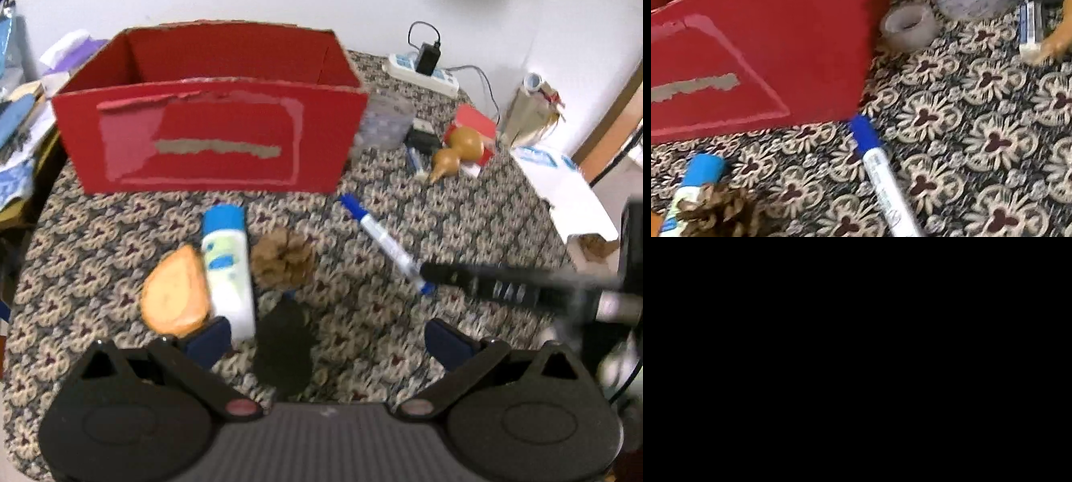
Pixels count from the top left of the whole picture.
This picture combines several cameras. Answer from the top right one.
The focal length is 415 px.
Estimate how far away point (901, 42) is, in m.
0.304
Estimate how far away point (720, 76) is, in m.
0.267
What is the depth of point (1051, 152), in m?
0.212
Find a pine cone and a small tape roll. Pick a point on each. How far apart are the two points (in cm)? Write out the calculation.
Pine cone: pixel (719, 225), depth ≈ 22.6 cm
Small tape roll: pixel (910, 28), depth ≈ 32.1 cm
Offset across the image ≈ 18.4 cm
Depth offset = 32.1 − 22.6 = 9.5 cm
Total distance = √(offset across the image² + depth offset²) = √(18.4² + 9.5²) = 20.7 cm
